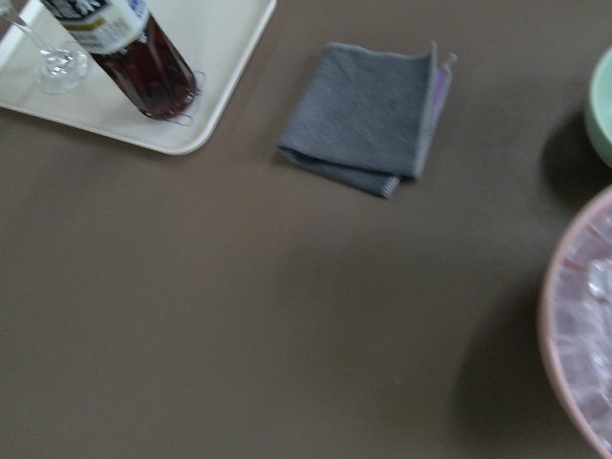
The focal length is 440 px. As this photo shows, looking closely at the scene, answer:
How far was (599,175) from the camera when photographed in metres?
0.345

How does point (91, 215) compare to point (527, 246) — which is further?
point (91, 215)

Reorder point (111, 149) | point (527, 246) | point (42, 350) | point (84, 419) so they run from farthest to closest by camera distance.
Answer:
point (111, 149)
point (42, 350)
point (84, 419)
point (527, 246)

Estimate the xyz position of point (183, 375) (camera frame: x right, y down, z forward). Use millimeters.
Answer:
(-100, 119, 356)

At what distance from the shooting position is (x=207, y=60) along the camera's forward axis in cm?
46.5

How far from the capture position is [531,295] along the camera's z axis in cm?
32.6

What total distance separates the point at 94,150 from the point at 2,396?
24.1 cm

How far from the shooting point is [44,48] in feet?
1.644

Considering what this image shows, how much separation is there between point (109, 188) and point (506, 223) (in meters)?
0.362

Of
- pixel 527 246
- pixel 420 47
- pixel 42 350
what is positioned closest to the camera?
pixel 527 246

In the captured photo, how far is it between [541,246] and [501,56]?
0.591ft

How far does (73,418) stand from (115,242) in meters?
0.152

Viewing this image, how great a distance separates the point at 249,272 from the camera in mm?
376

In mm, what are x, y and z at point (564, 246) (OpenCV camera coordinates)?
(150, 11, 256)

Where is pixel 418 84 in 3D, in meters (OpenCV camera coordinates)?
(0.098, -0.127, 0.391)

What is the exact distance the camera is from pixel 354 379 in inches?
13.01

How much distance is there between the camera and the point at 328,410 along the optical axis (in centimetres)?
32.6

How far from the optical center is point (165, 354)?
1.199ft

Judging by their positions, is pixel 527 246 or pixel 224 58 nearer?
pixel 527 246

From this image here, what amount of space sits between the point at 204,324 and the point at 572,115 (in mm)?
352

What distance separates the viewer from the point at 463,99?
0.391 metres

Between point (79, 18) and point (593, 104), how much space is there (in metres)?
0.376

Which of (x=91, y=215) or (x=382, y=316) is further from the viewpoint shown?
(x=91, y=215)
